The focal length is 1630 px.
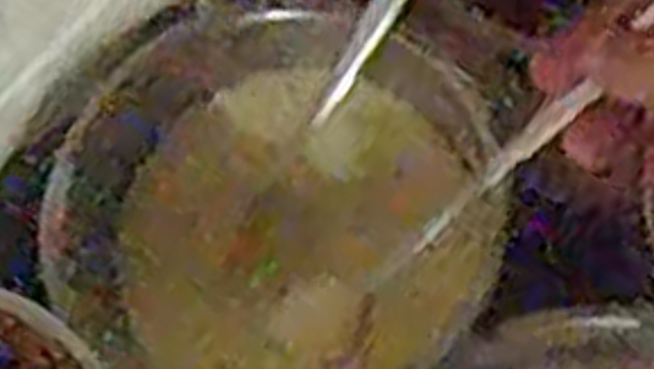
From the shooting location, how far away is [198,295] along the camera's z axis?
55.8cm

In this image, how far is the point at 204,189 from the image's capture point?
0.57 m

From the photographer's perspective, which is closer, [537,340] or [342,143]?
[537,340]

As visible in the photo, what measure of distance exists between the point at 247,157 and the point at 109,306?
77 millimetres

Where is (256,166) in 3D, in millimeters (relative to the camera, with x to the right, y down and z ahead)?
(-25, -6, 582)

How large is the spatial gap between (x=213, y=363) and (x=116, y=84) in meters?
0.10

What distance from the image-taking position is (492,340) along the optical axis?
52.3cm

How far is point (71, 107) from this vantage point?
56.3 centimetres

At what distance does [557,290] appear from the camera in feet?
1.72

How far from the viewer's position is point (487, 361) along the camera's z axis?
52.3 cm

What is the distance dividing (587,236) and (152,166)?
0.15 meters

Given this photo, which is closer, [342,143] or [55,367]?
[55,367]

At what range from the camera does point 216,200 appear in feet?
1.88

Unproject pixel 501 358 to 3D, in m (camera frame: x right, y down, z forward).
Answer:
(0.056, 0.056, 0.522)

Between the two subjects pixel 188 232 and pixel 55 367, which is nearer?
pixel 55 367

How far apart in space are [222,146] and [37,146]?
0.07 meters

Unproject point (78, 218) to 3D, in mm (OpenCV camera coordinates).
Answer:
(-84, 12, 553)

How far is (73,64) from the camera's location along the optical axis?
563 millimetres

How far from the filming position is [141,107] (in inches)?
22.57

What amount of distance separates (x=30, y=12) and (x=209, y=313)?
0.12m

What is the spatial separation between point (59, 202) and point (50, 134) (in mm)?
25
